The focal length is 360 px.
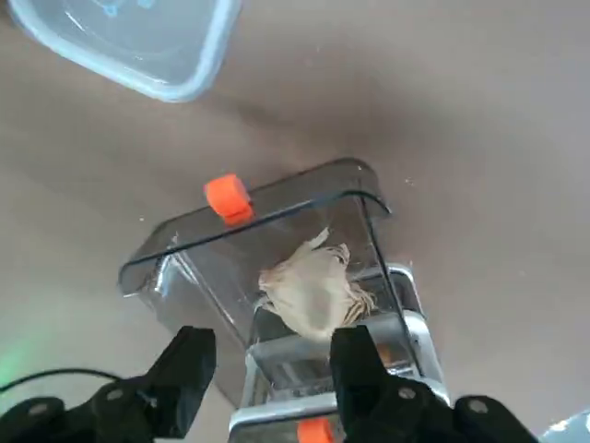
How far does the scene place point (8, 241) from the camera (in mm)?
284

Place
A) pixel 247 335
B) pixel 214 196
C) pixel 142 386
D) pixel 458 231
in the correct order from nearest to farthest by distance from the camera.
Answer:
pixel 142 386 → pixel 214 196 → pixel 458 231 → pixel 247 335

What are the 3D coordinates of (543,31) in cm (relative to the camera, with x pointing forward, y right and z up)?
(18.2, 12.6, 9.9)

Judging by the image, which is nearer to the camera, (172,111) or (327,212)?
(172,111)

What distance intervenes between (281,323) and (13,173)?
218mm

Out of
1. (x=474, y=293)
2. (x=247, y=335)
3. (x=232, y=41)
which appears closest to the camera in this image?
(x=232, y=41)

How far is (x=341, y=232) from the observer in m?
0.26

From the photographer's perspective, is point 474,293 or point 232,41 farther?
point 474,293

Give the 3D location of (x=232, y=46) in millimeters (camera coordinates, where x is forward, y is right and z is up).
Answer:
(196, -36, 99)

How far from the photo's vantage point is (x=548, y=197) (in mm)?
231

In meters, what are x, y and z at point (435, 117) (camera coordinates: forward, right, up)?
(0.209, 0.081, 0.063)

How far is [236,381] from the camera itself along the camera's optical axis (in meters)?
0.36

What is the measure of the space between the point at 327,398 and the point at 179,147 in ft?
0.58

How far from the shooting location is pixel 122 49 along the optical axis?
0.20m

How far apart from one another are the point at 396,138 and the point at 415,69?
40 mm

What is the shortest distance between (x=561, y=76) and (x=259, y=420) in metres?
0.26

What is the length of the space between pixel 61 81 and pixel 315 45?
0.15 m

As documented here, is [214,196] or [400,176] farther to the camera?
[400,176]

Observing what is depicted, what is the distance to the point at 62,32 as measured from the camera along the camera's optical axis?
0.20m

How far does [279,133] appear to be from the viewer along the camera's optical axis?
221 mm

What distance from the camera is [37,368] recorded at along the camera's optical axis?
376 mm

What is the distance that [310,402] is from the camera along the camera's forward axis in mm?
200

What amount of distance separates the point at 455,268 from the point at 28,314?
38.0cm
